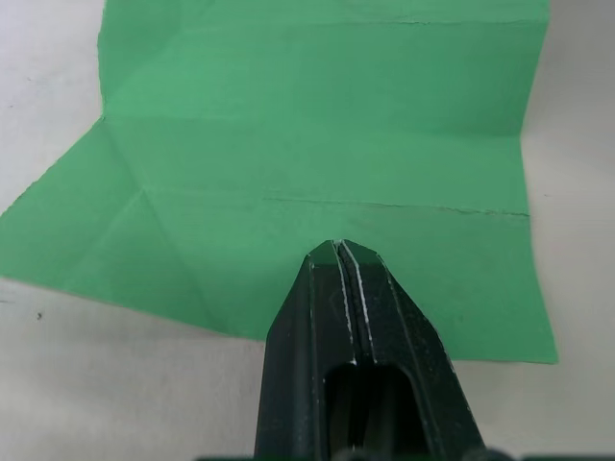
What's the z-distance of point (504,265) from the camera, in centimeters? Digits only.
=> 10.1
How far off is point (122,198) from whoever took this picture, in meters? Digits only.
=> 0.118
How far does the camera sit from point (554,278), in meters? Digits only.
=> 0.099
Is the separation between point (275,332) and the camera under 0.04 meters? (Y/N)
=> N
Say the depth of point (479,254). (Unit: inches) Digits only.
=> 4.1
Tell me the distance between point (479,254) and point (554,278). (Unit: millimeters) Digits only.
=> 19
